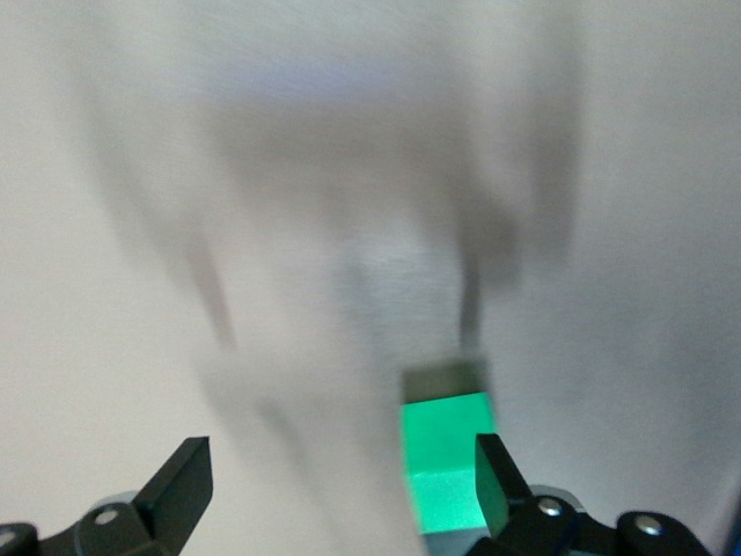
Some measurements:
**Question:** What's the end-to-end length of the black cube seen at [442, 378]?
A) 62 mm
B) 16 mm
C) 32 mm
**Answer:** C

**Question:** In this picture, how far from the camera is the black cube seen at [442, 378]?
A) 420 mm
B) 176 mm
C) 272 mm
D) 650 mm
**Answer:** B

**Question:** Range to the green cube seen at [446, 458]?
A) 158 mm
B) 292 mm
**Answer:** A

**Question:** Report the point-to-point distance between the black cube seen at [442, 378] and the green cube seen at [446, 458].
A) 9 mm
B) 5 mm
C) 30 mm
D) 17 mm
**Answer:** C

